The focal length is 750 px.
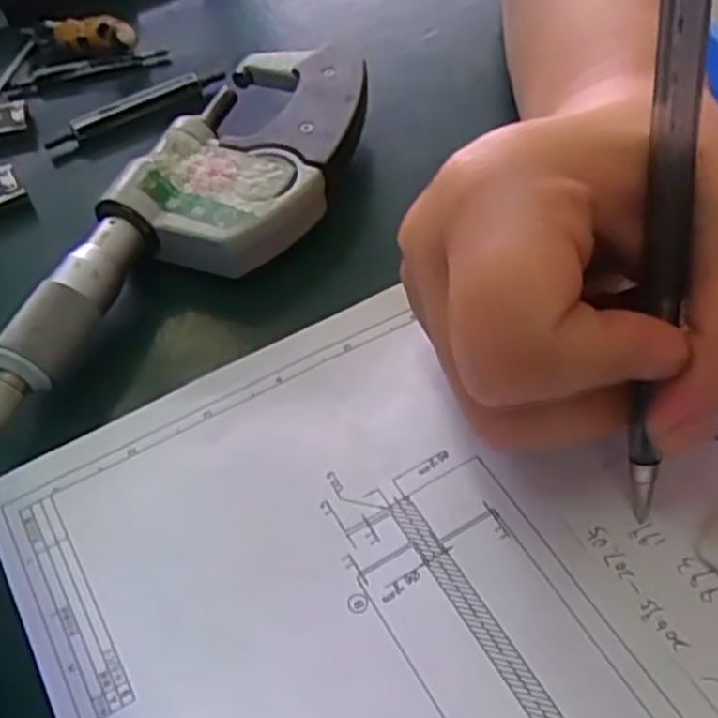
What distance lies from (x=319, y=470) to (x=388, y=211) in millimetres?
115

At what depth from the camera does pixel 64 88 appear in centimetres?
30.0

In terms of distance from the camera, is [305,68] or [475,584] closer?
[475,584]

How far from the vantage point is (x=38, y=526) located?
0.598 feet

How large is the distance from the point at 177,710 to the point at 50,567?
0.048 metres

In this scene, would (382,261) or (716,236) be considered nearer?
(716,236)

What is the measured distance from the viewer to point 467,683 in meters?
0.154

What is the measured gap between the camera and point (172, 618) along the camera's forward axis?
0.548ft

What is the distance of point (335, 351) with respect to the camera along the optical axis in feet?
0.688

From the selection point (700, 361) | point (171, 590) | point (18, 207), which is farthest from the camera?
point (18, 207)

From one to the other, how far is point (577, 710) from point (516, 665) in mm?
15

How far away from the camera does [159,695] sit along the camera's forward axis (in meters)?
0.157

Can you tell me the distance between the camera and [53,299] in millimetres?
201

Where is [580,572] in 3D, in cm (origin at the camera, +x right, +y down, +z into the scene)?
(5.1, 4.9, 16.7)

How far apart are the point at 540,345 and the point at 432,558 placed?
6.5 cm

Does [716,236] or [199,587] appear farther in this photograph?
[199,587]

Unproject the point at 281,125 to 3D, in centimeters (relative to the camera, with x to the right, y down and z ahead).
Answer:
(-2.4, -7.0, 24.1)

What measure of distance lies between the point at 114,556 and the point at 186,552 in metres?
0.017

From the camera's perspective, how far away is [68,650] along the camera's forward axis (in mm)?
164

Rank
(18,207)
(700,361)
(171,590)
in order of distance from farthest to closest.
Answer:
(18,207), (171,590), (700,361)

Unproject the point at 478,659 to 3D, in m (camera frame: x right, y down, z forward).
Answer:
(0.026, 0.066, 0.156)

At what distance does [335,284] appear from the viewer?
0.269m

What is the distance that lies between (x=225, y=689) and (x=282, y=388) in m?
0.079
